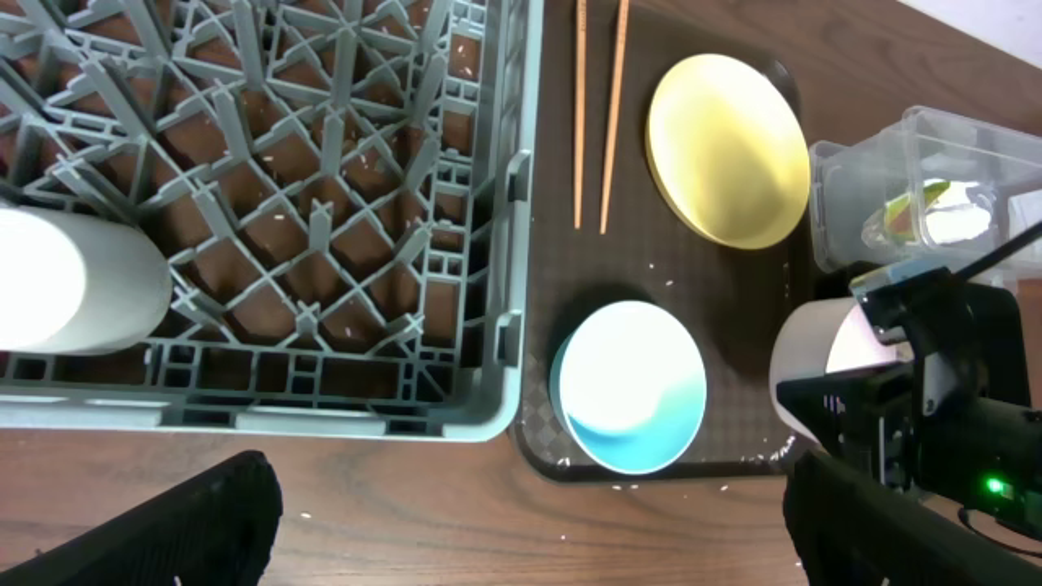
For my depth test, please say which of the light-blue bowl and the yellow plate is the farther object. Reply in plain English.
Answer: It's the yellow plate.
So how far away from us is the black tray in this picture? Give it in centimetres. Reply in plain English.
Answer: It's 47.2 centimetres away.
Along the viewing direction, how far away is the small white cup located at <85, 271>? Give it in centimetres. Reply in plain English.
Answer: About 22.2 centimetres.
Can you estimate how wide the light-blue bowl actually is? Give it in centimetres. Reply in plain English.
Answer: About 11.6 centimetres.
